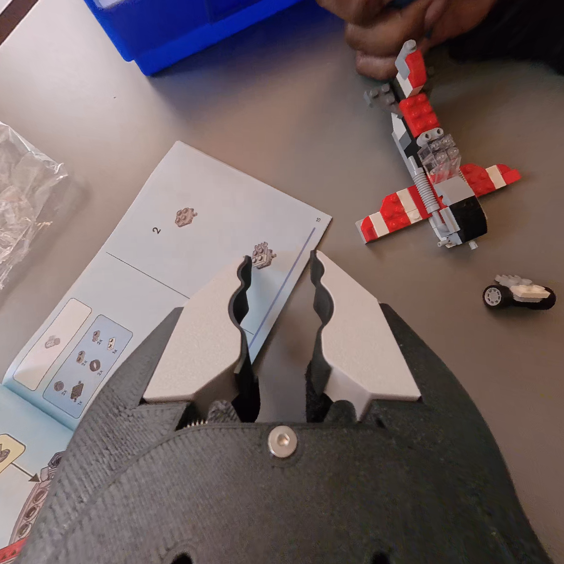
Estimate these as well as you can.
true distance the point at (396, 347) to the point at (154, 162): 7.6 inches.
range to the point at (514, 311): 6.0 inches.
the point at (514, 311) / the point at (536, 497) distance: 4.1 inches.
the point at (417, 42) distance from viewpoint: 5.8 inches.
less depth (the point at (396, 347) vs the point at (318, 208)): The point at (396, 347).
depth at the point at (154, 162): 6.7 inches.
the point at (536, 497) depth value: 5.3 inches.
